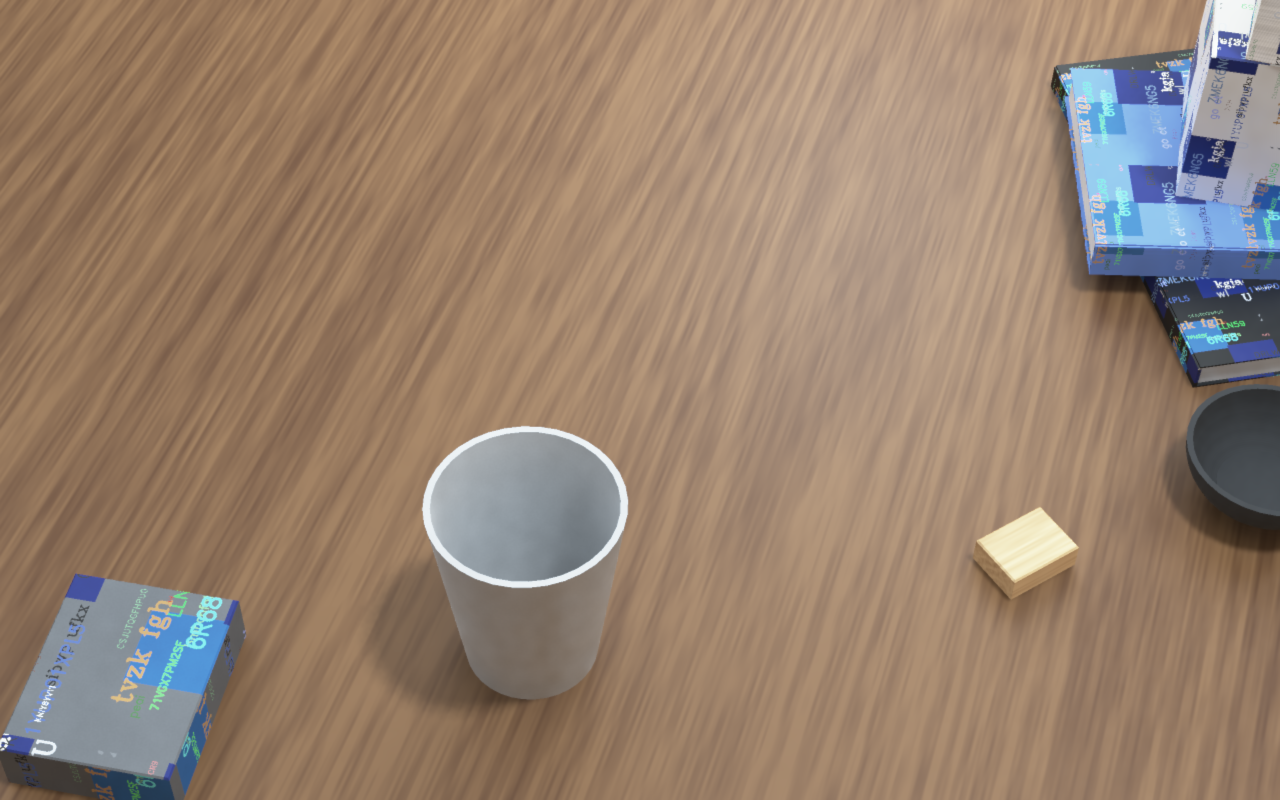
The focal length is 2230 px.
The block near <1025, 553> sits 1038mm from the camera.
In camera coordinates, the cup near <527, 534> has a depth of 1011mm.
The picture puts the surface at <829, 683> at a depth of 1007mm.
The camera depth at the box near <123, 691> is 968mm.
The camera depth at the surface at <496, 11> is 1315mm.
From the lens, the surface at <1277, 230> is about 1148mm away.
